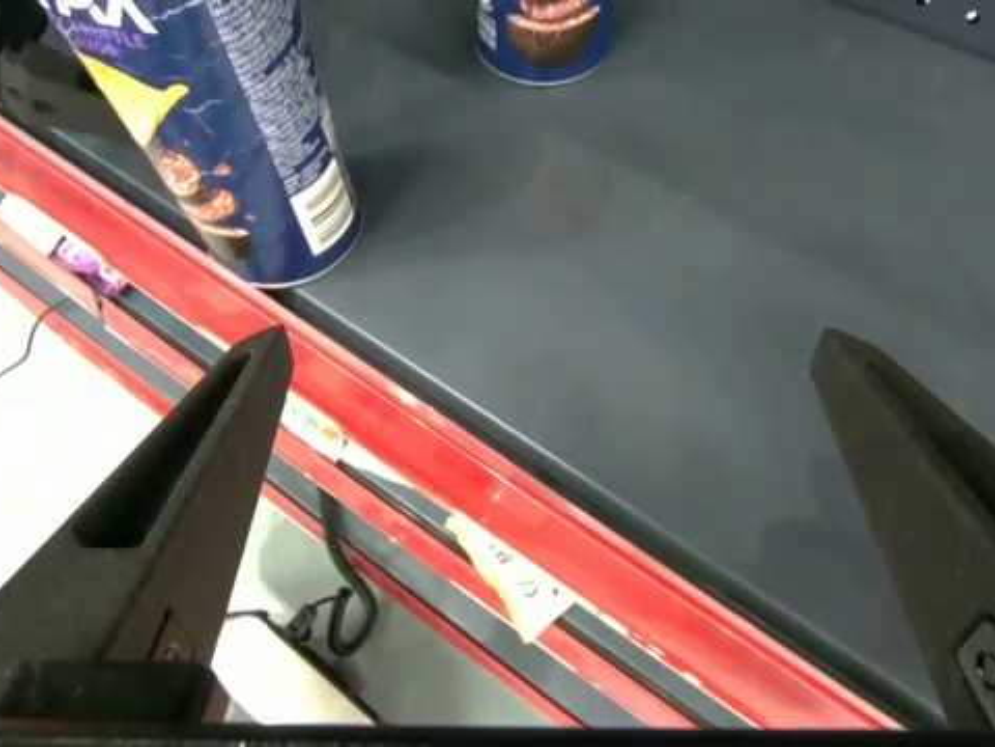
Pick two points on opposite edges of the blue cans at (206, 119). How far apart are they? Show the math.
Physical size ≈ 6.0 cm
Endpoints: (150, 159), (310, 47)
Apparent size = √((310 - 150)² + (159 - 47)²) = 195 px
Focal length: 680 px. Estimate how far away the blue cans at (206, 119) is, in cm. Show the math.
Distance = focal length · physical size / apparent size = 680 · 6.0 / 195 = 20.9 cm
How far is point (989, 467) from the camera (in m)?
0.087
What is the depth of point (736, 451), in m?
0.233
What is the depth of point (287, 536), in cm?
110.0
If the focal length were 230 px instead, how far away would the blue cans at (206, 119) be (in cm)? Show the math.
Distance = focal length · physical size / apparent size = 230 · 6.0 / 195 = 7.1 cm
